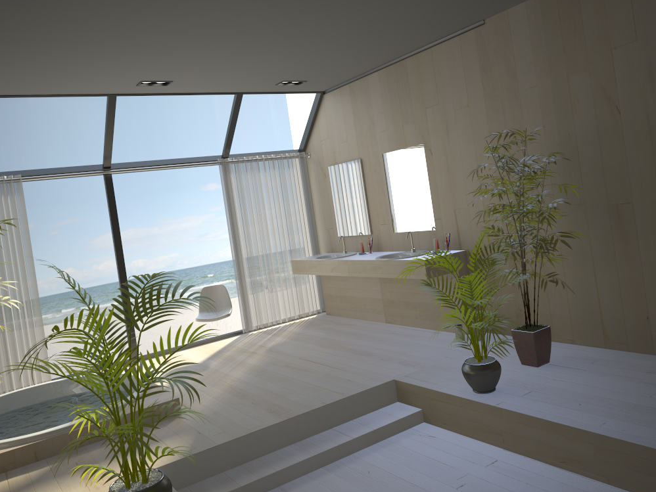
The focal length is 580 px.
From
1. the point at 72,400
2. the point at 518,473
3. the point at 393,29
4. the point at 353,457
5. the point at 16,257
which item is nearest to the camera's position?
the point at 518,473

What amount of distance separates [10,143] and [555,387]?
1500 centimetres

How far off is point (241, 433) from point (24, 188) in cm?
1356

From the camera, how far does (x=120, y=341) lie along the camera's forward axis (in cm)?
291

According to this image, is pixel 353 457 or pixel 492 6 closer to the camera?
pixel 353 457

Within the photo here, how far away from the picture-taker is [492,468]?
3.45m

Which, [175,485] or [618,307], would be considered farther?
[618,307]

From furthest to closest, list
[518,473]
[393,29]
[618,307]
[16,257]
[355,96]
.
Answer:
[355,96] → [16,257] → [393,29] → [618,307] → [518,473]

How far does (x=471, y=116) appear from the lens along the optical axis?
5146mm

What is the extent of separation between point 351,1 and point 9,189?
3851mm

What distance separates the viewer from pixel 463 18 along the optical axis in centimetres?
471

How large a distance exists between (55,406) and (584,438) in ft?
13.6

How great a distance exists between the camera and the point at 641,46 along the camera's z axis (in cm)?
384

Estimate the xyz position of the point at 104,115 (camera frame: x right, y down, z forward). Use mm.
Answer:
(-6168, -3587, 15876)

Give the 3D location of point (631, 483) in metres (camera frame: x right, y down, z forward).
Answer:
(1.52, 1.18, 2.98)

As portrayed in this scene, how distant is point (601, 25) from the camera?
403 cm

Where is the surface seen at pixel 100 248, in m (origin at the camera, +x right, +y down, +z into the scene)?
(-6.18, 0.06, 15.89)

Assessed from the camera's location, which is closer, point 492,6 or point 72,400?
point 492,6

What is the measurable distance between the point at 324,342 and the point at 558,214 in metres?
2.63

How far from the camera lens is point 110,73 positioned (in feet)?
16.1

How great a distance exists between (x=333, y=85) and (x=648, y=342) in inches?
165

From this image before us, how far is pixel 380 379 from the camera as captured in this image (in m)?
4.53

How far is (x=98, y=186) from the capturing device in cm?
1584
